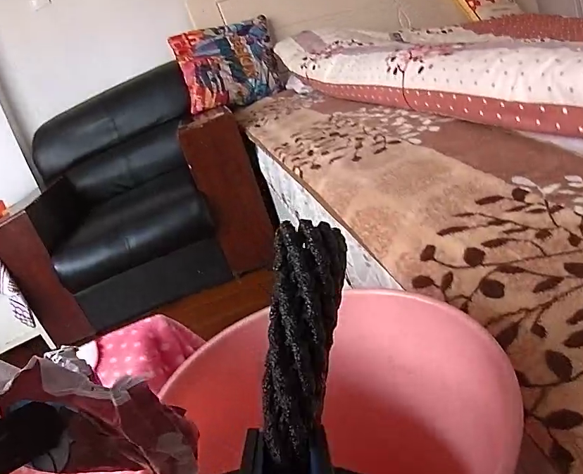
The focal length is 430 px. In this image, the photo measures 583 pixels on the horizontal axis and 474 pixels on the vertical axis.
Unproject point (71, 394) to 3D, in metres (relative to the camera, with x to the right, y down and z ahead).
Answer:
(-0.073, 0.049, 0.123)

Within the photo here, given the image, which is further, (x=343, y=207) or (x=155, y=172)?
(x=155, y=172)

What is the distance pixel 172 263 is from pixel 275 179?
0.470 metres

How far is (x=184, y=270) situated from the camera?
1.385m

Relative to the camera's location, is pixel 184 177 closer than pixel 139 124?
Yes

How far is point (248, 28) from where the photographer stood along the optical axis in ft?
5.319

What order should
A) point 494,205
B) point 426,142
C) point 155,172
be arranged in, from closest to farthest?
point 494,205 → point 426,142 → point 155,172

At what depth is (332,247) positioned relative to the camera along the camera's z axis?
12.2 centimetres

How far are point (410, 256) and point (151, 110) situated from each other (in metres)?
1.522

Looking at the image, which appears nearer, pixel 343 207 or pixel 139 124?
pixel 343 207

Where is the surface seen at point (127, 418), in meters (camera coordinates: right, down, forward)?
(-0.055, 0.059, 0.128)

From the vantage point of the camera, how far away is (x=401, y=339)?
0.299 meters

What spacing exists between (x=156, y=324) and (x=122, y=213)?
1.074 m

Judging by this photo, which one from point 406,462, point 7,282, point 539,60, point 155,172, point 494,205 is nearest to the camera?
point 406,462

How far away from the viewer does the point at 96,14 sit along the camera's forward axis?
5.334 ft

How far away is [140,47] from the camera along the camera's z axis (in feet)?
5.631

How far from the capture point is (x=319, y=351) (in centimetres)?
10.9

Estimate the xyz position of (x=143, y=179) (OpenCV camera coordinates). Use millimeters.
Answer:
(-573, -242, 1640)

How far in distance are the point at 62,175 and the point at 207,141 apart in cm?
80.8

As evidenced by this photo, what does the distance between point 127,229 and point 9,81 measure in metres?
1.131

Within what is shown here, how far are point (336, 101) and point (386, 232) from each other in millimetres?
776

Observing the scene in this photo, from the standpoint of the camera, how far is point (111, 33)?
1.670 metres

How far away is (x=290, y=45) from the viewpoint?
4.941ft
